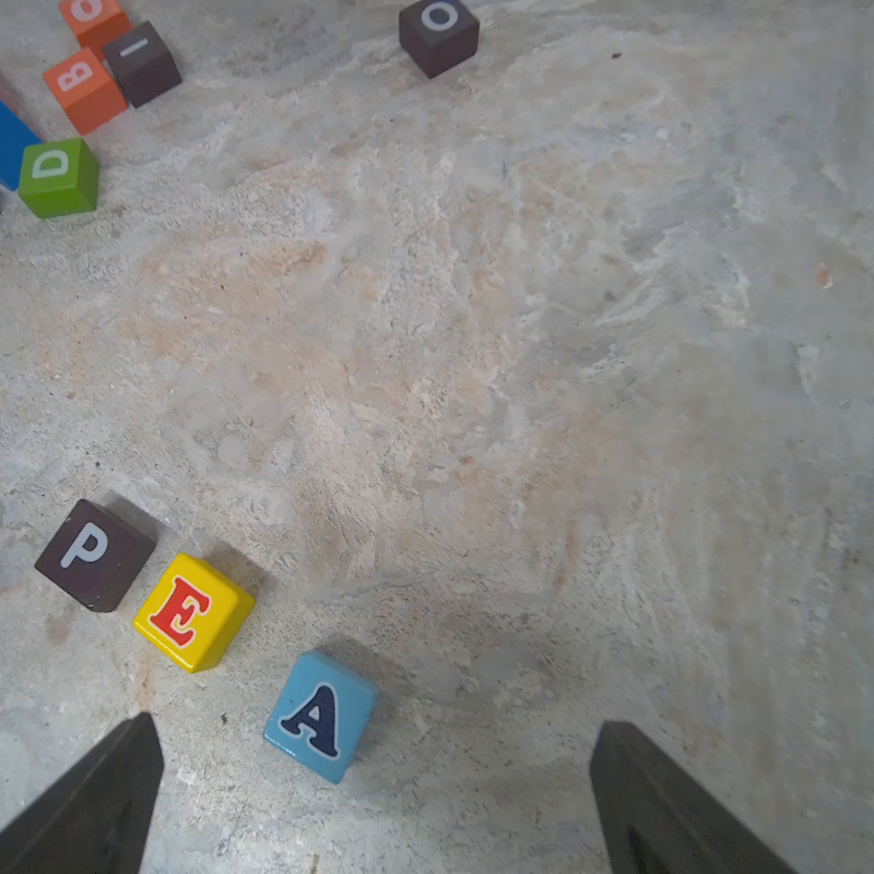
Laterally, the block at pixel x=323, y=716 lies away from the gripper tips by 1.8 centimeters left.
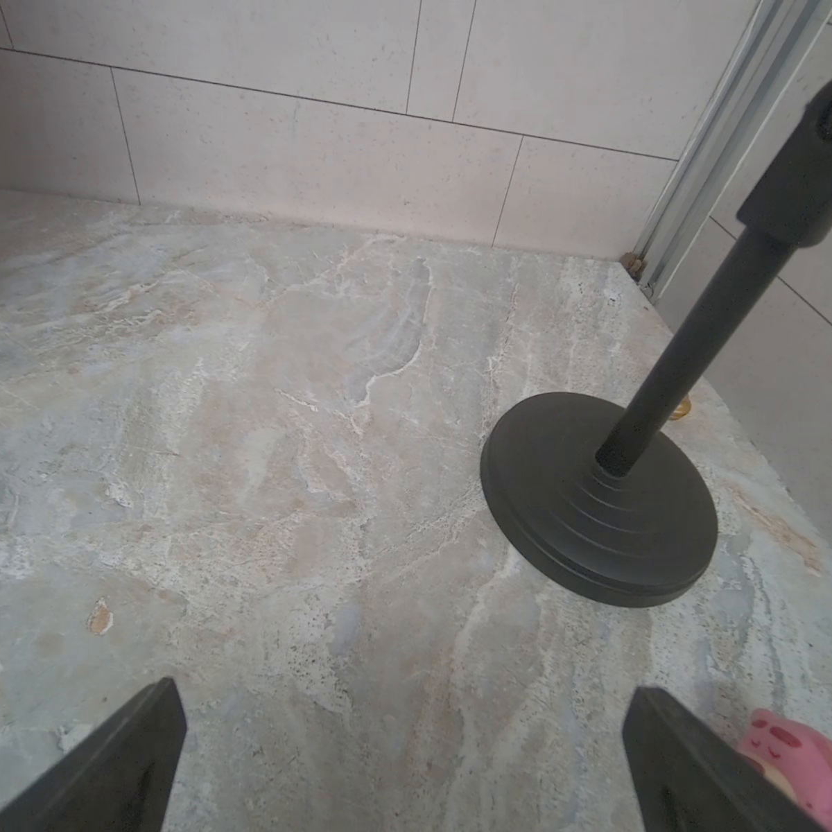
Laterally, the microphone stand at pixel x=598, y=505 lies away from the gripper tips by 9.1 centimeters right.
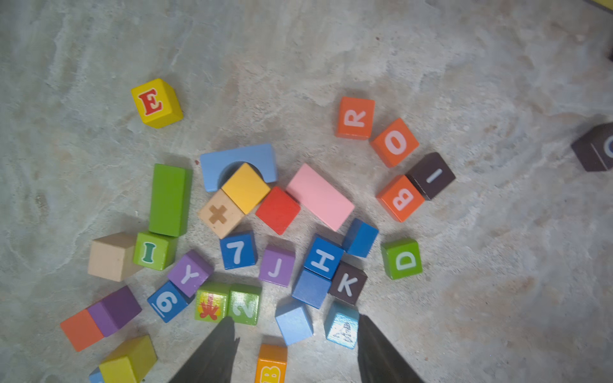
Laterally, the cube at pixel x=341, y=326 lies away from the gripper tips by 4.0 centimeters right.
